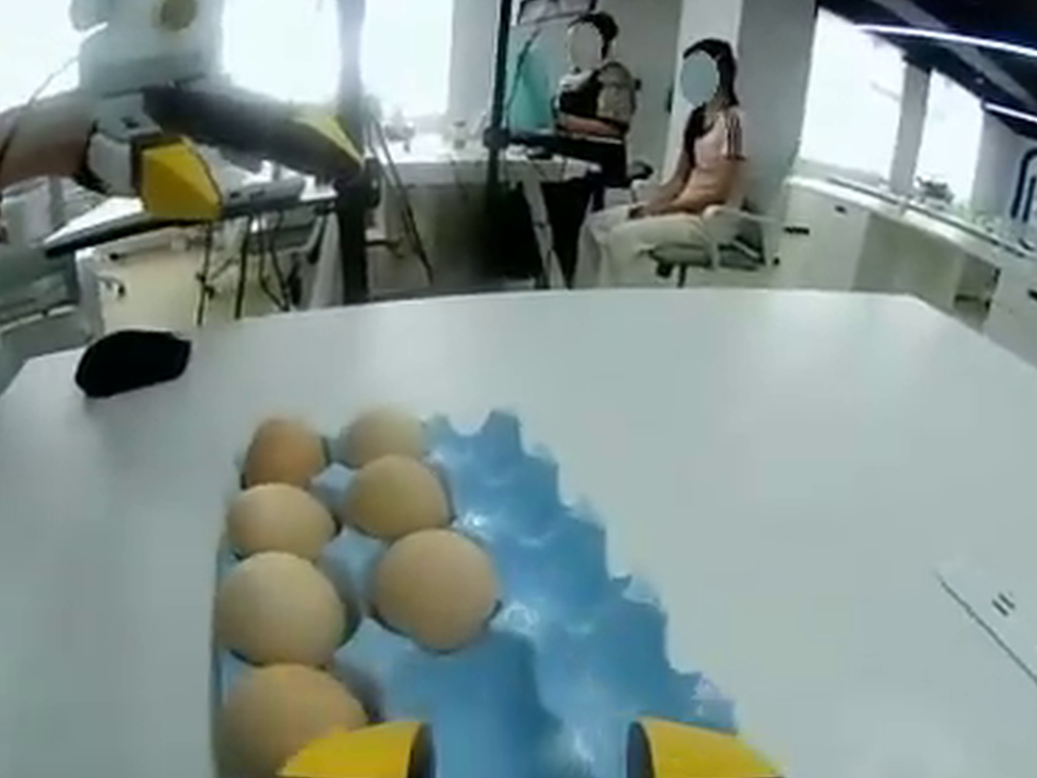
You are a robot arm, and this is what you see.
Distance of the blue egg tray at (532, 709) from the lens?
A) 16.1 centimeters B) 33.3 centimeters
A) 16.1 centimeters
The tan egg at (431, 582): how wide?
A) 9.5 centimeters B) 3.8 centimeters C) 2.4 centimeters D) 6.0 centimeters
B) 3.8 centimeters
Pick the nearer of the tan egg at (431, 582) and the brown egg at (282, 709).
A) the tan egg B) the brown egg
B) the brown egg
